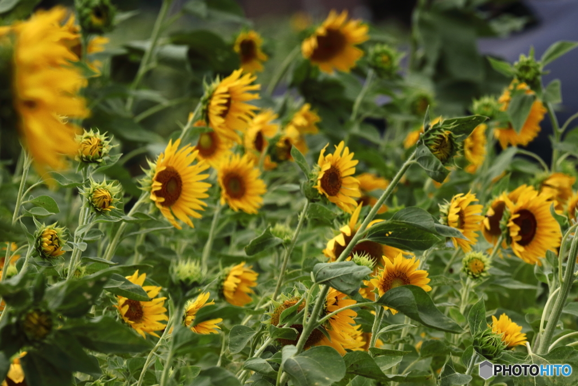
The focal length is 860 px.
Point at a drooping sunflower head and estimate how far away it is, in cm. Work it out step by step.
Pixel: (178, 183)
Opposite edges: (174, 142), (180, 228)
Apparent size = √((180 − 174)² + (228 − 142)²) = 86 px
Physical size ≈ 12.6 cm
Depth = focal length × physical size / apparent size = 860 × 12.6 / 86 = 126.0 cm
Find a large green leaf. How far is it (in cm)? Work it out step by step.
Pixel: (417, 307)
Opposite edges: (385, 292), (463, 332)
Apparent size = √((463 − 385)² + (332 − 292)²) = 88 px
Physical size ≈ 10.3 cm
Depth = focal length × physical size / apparent size = 860 × 10.3 / 88 = 100.7 cm
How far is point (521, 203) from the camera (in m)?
1.352
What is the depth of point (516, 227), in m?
1.330
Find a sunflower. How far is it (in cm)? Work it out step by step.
Pixel: (47, 89)
Opposite edges: (41, 11), (52, 168)
Apparent size = √((52 − 41)² + (168 − 11)²) = 157 px
Physical size ≈ 15.3 cm
Depth = focal length × physical size / apparent size = 860 × 15.3 / 157 = 83.8 cm
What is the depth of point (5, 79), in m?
0.834
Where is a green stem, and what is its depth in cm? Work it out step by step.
Pixel: (289, 250)
Opposite edges: (272, 299), (308, 199)
Apparent size = √((308 − 272)² + (299 − 199)²) = 106 px
Physical size ≈ 14.8 cm
Depth = focal length × physical size / apparent size = 860 × 14.8 / 106 = 120.1 cm
